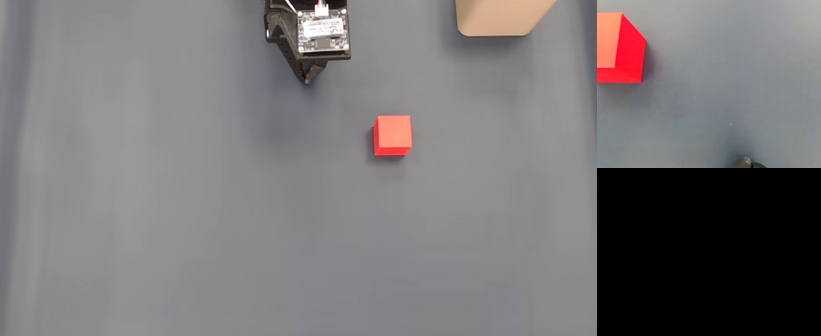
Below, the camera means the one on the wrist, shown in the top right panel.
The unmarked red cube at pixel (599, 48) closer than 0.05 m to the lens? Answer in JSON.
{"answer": false}
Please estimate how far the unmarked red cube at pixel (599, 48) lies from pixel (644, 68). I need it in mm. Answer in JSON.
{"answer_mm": 37}
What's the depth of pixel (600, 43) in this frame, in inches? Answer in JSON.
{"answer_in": 4.9}
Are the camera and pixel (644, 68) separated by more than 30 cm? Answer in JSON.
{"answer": false}
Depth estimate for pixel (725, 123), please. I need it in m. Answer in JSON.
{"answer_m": 0.141}
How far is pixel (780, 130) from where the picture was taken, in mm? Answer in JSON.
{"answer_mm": 138}
